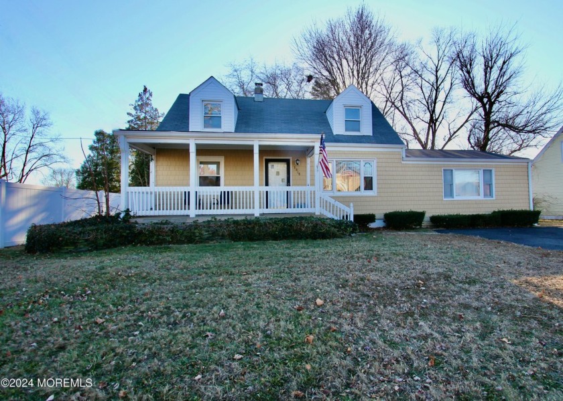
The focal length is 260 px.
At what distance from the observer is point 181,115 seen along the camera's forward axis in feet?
38.1

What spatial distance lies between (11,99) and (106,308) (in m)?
27.1

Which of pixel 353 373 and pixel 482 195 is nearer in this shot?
pixel 353 373

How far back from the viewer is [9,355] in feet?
7.13

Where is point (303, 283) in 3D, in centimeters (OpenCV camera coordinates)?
(33, 125, 396)

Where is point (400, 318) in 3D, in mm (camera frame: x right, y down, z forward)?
(1307, 1296, 2898)

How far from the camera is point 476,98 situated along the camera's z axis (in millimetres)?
20703

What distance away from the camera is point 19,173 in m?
21.2

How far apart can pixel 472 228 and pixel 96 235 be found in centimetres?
1416

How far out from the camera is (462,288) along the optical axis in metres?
3.79

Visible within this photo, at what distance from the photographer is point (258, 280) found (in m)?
4.16

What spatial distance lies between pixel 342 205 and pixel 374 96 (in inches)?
670

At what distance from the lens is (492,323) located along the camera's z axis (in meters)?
2.80

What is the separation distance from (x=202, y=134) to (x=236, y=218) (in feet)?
10.5

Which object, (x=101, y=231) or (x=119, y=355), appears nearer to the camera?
(x=119, y=355)

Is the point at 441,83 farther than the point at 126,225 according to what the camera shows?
Yes

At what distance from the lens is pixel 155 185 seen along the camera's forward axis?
1127 centimetres

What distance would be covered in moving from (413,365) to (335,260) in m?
3.20

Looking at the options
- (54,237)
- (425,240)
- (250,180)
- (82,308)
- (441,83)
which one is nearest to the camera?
(82,308)

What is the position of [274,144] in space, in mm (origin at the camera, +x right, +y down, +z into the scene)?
(-263, -2082, 9875)

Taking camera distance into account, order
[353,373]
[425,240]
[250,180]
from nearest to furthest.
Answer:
[353,373] → [425,240] → [250,180]

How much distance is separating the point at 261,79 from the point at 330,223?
19.0 meters

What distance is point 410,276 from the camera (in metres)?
4.27
